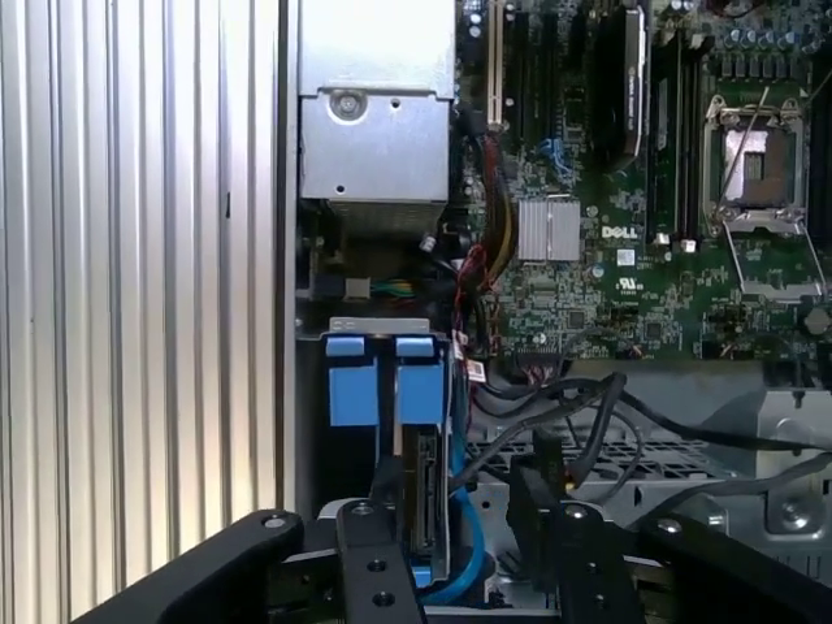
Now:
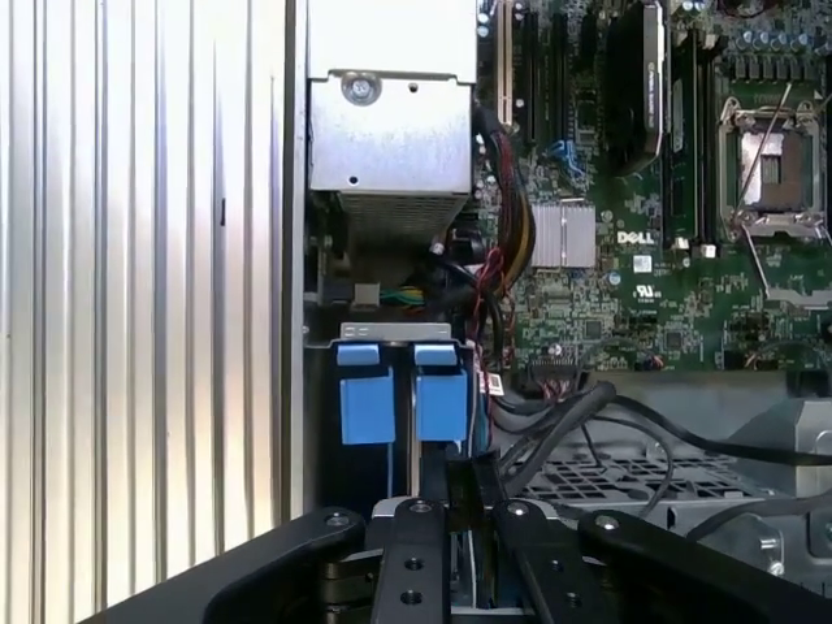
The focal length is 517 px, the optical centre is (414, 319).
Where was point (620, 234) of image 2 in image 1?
[605, 229]
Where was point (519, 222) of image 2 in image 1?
[502, 221]
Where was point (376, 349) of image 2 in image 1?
[361, 341]
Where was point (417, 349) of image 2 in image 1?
[399, 341]
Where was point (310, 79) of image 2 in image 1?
[301, 96]
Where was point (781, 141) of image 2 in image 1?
[765, 138]
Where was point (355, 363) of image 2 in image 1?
[342, 354]
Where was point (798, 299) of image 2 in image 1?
[772, 293]
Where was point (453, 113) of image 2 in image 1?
[432, 126]
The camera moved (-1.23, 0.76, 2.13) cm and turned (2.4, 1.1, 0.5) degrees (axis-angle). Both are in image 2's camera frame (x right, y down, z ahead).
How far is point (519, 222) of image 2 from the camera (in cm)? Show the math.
In image 1: (502, 221)
Lens distortion: small
Without the rotation = (502, 221) rotated by (-2.4, -1.1, -0.5) degrees = (490, 243)
Disparity in x = 490 − 519 = -29 px
Pixels from centre = 490 − 414 = 76 px
Depth = (focal length × move right − pixels from centre × move ahead) / disparity = (517 × (-1.23) − 76 × 2.13) / (-29) = (-635.91 − 161.88) / (-29) = -797.79 / (-29) = 27.5 cm
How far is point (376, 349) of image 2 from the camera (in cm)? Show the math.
In image 1: (361, 341)
Lens distortion: small
Without the rotation = (361, 341) rotated by (-2.4, -1.1, -0.5) degrees = (351, 363)
Disparity in x = 351 − 376 = -25 px
Pixels from centre = 351 − 414 = -63 px
Depth = (focal length × move right − pixels from centre × move ahead) / disparity = (517 × (-1.23) − (-63) × 2.13) / (-25) = (-635.91 − (-134.19)) / (-25) = -501.72 / (-25) = 20.1 cm
